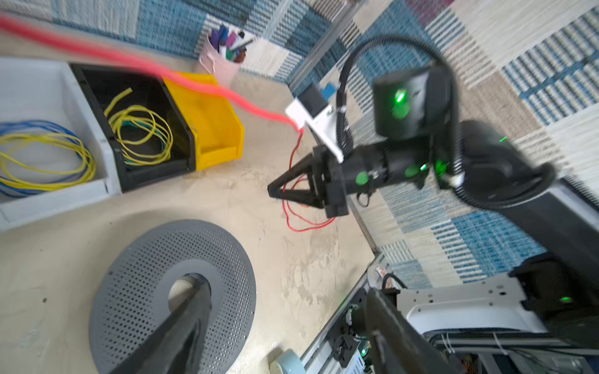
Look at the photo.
Scanning the camera image from right to left, does the grey perforated spool show up earlier than the gripper?
(a) no
(b) yes
(a)
To reach the white bin near (x=40, y=91) from the image centre, should the gripper move towards or away from the image's right edge?
(a) away from
(b) towards
(a)
Would a leftward sideways sweep of the gripper, in the camera's view, be the direction that could clip the grey perforated spool?
(a) yes
(b) no
(a)
